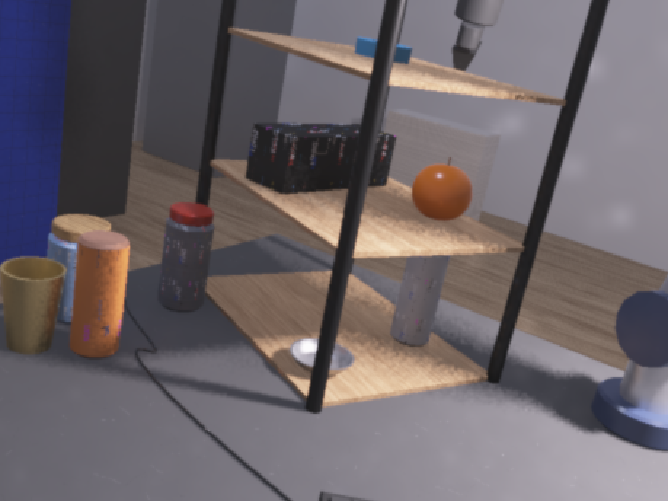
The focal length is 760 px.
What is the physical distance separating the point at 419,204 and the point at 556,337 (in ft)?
6.753

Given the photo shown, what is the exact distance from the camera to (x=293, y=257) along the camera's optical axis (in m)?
1.260

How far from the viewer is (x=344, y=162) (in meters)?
0.983

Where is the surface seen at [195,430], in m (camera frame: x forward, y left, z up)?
(0.734, 0.135, -0.175)

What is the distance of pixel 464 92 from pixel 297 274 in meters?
0.488

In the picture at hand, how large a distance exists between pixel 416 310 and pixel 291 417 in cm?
25.9

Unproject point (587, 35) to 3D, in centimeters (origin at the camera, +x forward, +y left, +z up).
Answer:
(82.1, -27.3, 23.1)

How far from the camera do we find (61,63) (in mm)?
2420

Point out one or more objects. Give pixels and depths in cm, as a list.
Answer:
- jar [185, 257]: 94.6 cm
- can [98, 293]: 79.5 cm
- box [312, 156]: 93.5 cm

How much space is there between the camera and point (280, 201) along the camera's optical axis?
889 mm

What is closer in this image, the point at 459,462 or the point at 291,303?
the point at 459,462

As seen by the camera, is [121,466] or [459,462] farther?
[459,462]

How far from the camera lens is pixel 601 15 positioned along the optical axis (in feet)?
2.666

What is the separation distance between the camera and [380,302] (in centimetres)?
112.5

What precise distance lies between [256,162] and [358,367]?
28.3cm

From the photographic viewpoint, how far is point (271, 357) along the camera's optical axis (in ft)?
2.931

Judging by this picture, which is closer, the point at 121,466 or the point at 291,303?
the point at 121,466

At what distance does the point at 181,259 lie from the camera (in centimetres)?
94.7
